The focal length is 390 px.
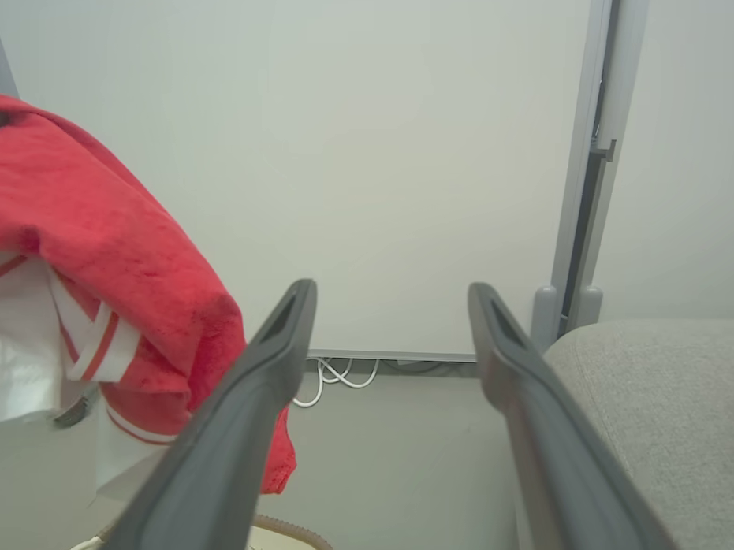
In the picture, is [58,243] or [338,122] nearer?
[58,243]

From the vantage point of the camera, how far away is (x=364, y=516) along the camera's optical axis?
0.592m

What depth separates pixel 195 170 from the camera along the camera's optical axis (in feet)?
2.346

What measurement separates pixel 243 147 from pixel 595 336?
2.007 ft

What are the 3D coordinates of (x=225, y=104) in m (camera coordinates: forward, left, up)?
(0.654, 0.234, 0.284)

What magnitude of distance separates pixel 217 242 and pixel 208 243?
0.020m

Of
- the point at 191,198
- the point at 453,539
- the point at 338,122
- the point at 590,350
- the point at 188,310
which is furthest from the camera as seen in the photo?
the point at 191,198

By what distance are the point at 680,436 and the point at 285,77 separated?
66.7cm

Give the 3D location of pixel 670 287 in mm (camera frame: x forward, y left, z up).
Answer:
(659, -556, -23)

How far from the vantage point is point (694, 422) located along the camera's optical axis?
0.262 m

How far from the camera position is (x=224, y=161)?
0.698m

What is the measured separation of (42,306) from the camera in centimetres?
14.4

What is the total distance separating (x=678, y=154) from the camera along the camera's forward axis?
0.561 m

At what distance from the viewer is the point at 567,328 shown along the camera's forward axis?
734mm

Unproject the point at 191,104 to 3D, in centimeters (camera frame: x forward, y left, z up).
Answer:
(66.4, 29.6, 28.8)

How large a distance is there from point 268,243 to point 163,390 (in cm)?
61.4

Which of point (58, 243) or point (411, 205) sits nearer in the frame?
point (58, 243)

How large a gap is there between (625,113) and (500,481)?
61.8 centimetres

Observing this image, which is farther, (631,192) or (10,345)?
(631,192)

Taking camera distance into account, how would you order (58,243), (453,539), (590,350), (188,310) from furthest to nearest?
(453,539)
(590,350)
(188,310)
(58,243)

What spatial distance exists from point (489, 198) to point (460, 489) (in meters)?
0.486

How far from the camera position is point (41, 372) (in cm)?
14.5

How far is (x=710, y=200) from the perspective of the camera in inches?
22.88
